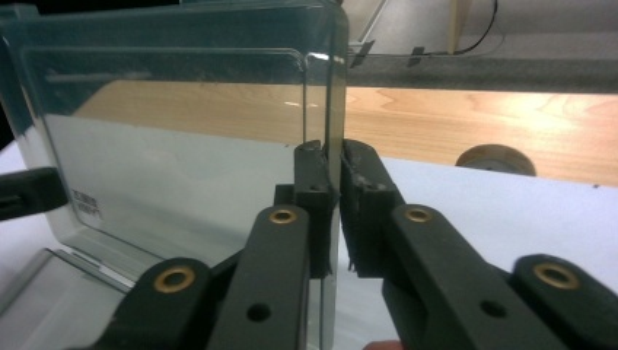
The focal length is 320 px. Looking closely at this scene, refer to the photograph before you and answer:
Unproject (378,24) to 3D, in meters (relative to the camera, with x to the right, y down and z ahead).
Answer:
(0.381, -0.824, 1.725)

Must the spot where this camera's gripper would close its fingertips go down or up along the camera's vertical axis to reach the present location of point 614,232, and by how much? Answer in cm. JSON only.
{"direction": "down", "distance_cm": 2.3}

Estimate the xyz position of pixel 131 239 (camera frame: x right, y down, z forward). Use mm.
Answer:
(-112, 41, 201)

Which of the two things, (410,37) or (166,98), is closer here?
(166,98)

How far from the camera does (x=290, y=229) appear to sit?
0.067 metres

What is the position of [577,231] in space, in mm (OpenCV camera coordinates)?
(141, 29, 164)

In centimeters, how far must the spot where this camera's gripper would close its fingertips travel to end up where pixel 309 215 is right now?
3.6

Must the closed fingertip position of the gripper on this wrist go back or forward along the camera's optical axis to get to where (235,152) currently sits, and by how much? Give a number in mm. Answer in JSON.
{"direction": "forward", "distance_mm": 28}

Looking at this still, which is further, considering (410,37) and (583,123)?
(410,37)

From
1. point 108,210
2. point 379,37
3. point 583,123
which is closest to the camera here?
point 108,210

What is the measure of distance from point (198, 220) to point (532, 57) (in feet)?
5.006

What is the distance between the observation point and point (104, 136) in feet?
0.585

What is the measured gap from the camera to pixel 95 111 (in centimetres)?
17.3

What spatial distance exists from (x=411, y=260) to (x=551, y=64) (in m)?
1.521

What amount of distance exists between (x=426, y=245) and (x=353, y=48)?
1.710 m

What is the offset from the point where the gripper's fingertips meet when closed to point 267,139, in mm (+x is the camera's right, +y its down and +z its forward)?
(-25, -21, 16)

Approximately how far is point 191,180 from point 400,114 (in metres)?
0.193

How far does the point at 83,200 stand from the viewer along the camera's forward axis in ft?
0.679

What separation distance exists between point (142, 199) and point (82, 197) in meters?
0.056

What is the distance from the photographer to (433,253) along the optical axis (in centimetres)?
6.0

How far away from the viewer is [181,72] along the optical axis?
5.38 inches

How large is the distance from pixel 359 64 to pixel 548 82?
77.5 centimetres

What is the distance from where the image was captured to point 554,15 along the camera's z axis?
1.364m

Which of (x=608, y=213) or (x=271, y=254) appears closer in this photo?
(x=271, y=254)

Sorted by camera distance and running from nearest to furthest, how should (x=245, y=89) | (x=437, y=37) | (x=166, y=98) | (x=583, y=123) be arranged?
(x=245, y=89) → (x=166, y=98) → (x=583, y=123) → (x=437, y=37)

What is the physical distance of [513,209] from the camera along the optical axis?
181 mm

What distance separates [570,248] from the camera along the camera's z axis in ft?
0.525
